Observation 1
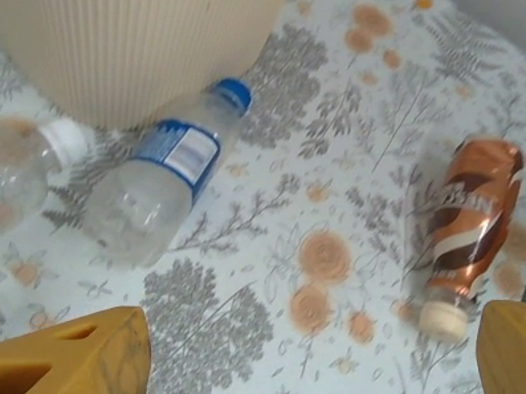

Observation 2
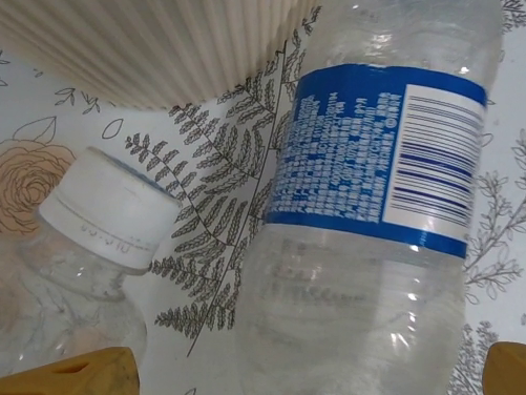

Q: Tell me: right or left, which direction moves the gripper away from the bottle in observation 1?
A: right
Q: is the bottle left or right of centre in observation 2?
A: right
